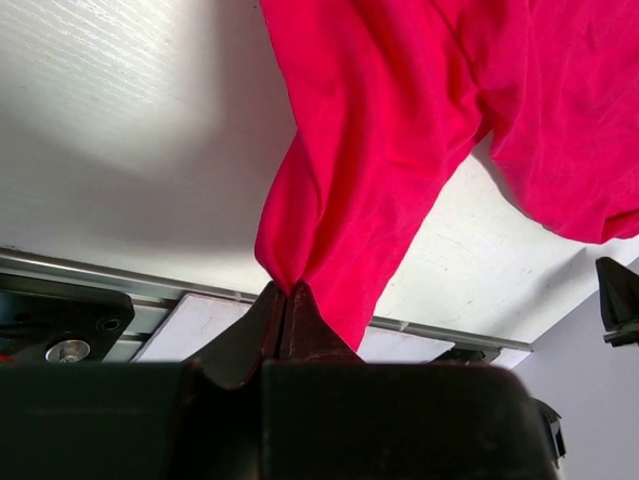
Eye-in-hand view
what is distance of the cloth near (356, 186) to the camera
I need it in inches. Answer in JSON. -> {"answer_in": 6.7}
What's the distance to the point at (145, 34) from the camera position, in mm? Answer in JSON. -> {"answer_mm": 139}
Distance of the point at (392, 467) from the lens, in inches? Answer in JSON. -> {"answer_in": 1.2}
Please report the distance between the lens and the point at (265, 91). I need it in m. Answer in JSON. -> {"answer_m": 0.175}
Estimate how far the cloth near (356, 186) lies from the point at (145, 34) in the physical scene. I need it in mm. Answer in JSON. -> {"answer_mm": 92}
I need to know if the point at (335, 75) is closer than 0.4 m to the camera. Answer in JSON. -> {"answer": true}
